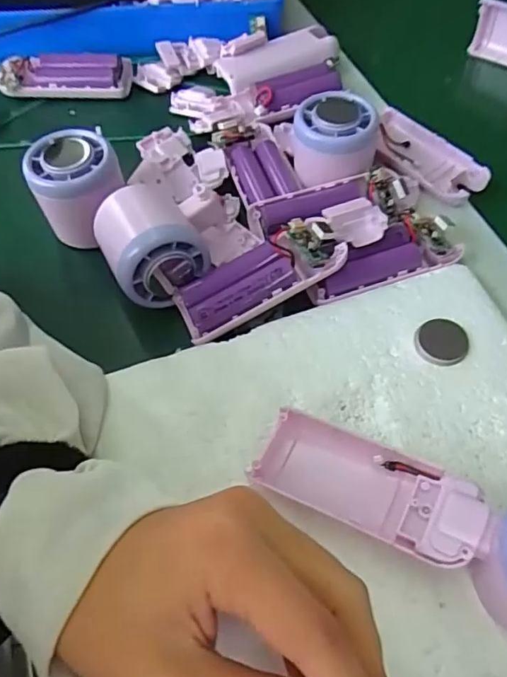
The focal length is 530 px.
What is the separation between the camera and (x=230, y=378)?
304 millimetres

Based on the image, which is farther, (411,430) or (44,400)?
(411,430)

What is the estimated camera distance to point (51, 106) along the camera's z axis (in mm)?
477

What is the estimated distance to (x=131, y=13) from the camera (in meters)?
0.475

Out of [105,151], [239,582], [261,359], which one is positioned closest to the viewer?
[239,582]

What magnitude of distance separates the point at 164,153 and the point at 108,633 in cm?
32.9

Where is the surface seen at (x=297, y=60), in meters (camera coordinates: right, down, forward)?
(0.039, -0.230, 0.470)

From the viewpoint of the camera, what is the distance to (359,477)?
0.811 feet

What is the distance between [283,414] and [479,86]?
0.428 metres

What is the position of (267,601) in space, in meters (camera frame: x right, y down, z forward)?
(0.005, 0.083, 0.161)

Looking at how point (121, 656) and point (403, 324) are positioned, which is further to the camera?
point (403, 324)

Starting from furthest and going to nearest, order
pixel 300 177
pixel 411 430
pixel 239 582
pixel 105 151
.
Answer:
pixel 300 177
pixel 105 151
pixel 411 430
pixel 239 582

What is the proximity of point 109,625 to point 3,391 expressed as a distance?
121mm

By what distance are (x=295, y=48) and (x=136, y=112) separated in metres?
0.145

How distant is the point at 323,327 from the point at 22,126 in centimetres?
30.6

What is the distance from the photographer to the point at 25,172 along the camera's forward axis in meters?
0.349

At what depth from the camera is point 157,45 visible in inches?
19.03

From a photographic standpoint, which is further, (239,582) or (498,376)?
(498,376)

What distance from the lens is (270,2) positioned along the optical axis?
472mm

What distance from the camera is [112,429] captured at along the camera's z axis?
0.288 metres

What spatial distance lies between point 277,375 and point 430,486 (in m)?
0.106

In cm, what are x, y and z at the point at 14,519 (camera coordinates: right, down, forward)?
(-8.9, 6.9, 19.9)

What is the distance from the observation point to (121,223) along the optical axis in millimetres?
341
